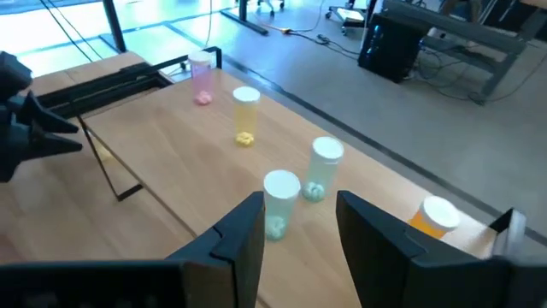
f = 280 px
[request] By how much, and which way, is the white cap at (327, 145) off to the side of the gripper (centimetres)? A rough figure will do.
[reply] It's 3 centimetres to the right.
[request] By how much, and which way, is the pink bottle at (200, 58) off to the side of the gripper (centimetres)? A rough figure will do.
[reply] It's 10 centimetres to the left.
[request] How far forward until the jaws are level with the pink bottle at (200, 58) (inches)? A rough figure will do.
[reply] Close to 9 inches.
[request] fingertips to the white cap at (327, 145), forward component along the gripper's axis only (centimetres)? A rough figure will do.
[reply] The white cap at (327, 145) is 12 centimetres ahead.
